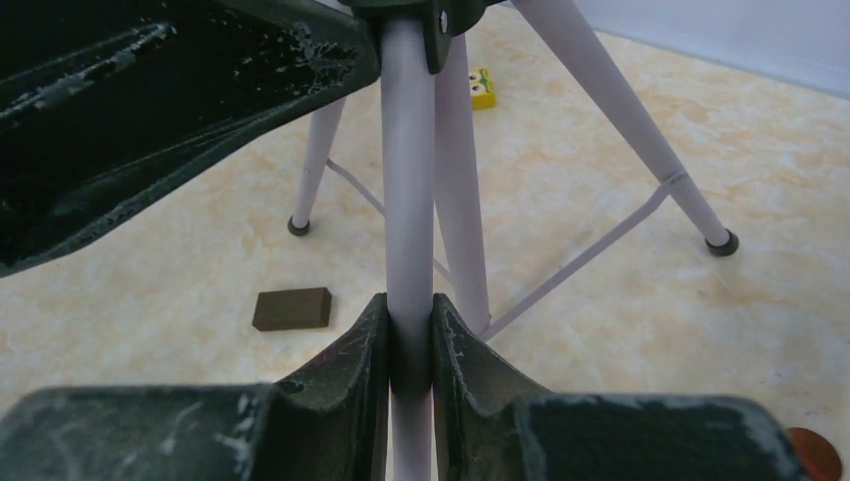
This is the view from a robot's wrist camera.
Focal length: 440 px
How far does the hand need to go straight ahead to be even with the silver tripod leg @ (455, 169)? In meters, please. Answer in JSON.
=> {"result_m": 0.045}
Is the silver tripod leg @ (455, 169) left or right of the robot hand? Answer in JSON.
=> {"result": "right"}
